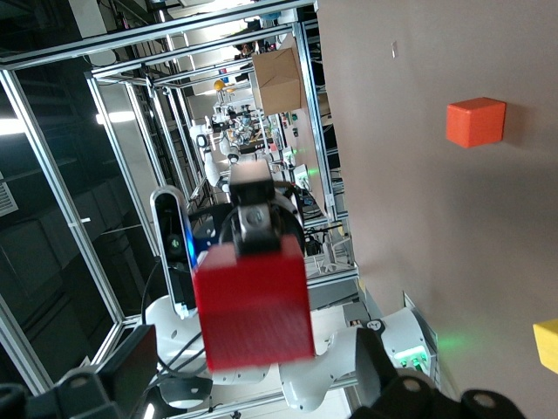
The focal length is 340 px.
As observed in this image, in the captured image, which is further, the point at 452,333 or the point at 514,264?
the point at 452,333

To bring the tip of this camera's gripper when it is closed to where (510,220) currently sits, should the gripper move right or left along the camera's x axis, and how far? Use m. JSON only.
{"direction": "right", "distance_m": 0.319}

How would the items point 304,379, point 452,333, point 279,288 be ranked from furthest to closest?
point 304,379
point 452,333
point 279,288

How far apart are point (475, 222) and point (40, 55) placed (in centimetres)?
161.3

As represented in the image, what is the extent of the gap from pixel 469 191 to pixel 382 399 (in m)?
0.513

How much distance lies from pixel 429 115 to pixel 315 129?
144.3cm

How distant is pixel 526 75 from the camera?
1.213ft

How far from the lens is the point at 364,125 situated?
0.983 m

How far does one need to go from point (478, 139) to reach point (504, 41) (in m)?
0.113

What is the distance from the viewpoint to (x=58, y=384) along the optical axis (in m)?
0.110

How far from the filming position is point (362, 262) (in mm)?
1460

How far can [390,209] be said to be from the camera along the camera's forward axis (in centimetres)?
93.3

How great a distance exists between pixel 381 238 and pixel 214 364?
0.984 meters

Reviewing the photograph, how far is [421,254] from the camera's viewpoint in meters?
0.785

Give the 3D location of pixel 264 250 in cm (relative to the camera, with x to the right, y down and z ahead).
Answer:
(-0.8, 2.0, 16.5)

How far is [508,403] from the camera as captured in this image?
0.312 ft

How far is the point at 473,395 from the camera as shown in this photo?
9.8 cm

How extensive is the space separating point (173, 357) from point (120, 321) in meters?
1.305

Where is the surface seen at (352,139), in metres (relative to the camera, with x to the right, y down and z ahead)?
(0.244, -0.244, 1.151)

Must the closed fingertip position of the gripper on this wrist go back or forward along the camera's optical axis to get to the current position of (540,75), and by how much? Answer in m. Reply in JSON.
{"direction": "forward", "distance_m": 0.188}

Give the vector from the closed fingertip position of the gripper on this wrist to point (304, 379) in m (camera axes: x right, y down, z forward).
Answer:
(0.064, 0.325, 0.603)

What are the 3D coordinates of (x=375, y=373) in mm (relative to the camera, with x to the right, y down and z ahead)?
(33, 56, 116)

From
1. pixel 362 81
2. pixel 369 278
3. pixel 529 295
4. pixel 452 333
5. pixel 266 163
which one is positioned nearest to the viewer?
pixel 266 163

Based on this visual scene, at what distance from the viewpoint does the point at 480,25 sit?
42.0 centimetres

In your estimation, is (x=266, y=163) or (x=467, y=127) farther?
(x=467, y=127)

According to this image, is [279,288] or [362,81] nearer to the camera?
[279,288]

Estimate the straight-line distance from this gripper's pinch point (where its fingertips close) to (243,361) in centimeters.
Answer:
1.7
